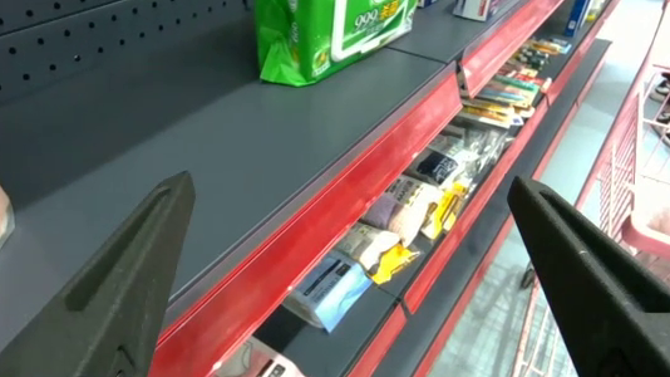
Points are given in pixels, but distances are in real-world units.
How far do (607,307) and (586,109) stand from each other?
7.252ft

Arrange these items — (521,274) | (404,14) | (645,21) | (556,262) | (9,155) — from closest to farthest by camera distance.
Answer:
(556,262) < (9,155) < (404,14) < (521,274) < (645,21)

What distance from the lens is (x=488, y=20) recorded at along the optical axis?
0.525m

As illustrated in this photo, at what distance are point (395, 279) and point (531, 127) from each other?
25.75 inches

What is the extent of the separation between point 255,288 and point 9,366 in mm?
188

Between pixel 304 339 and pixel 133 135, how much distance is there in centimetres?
42.6

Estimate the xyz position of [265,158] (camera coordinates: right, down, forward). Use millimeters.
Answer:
(-53, -22, 310)

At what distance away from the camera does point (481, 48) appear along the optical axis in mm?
476

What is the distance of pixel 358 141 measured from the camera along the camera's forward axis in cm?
32.5

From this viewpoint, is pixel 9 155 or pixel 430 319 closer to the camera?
pixel 9 155

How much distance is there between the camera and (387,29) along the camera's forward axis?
0.435 meters

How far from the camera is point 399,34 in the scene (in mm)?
472

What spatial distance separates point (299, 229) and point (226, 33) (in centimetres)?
33.3

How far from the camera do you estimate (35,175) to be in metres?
0.300

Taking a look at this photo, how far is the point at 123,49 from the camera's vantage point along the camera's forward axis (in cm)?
45.3

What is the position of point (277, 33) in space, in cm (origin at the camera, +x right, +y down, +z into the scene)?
(-5.1, -13.7, 37.2)

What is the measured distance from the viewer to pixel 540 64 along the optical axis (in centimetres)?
132.9

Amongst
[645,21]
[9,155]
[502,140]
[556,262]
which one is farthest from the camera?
[645,21]

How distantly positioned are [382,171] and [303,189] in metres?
0.088

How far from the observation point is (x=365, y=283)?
70.1 centimetres

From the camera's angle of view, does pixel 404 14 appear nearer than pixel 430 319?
Yes

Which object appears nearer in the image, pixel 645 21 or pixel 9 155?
pixel 9 155

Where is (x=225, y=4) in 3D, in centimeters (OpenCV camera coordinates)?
(-14.3, -23.8, 54.1)
